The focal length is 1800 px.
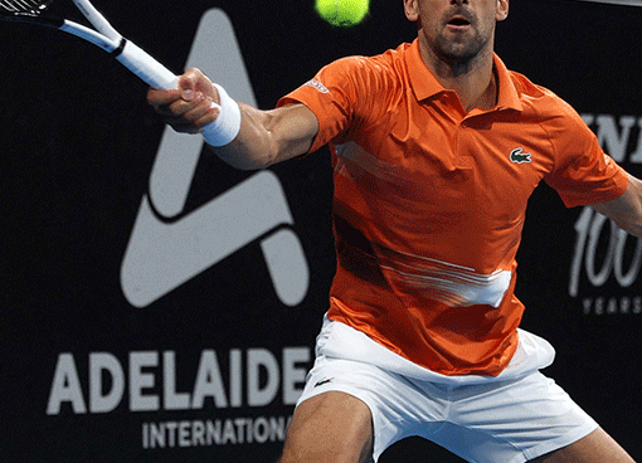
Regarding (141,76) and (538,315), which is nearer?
(141,76)

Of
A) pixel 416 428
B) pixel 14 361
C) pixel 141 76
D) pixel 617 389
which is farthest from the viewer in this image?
pixel 617 389

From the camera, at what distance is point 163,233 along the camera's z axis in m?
7.59

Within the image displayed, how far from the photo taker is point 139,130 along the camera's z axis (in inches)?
299

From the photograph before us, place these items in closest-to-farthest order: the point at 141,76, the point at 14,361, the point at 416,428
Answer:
the point at 141,76
the point at 416,428
the point at 14,361

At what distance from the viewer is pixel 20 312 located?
23.7 ft

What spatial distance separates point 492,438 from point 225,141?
1132 millimetres

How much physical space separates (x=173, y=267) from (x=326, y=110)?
140 inches

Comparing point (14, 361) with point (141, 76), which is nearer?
point (141, 76)

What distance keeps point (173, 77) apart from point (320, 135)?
654mm

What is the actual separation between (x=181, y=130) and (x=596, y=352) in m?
5.30

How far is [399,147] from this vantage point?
426 cm

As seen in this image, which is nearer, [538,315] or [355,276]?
[355,276]

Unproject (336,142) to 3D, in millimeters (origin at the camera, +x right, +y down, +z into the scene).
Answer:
(38, -211, 4304)

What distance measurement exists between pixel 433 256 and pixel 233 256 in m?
3.46

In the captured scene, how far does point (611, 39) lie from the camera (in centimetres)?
872

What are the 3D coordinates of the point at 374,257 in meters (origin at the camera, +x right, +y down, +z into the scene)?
(0.13, 0.06, 4.37)

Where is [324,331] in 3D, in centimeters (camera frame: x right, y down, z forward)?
(1, 25, 442)

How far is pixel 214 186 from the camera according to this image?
7726mm

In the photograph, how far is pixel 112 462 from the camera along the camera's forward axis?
24.3 feet

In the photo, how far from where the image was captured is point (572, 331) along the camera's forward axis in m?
8.56

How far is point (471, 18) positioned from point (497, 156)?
13.6 inches

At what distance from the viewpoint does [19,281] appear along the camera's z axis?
7237 mm
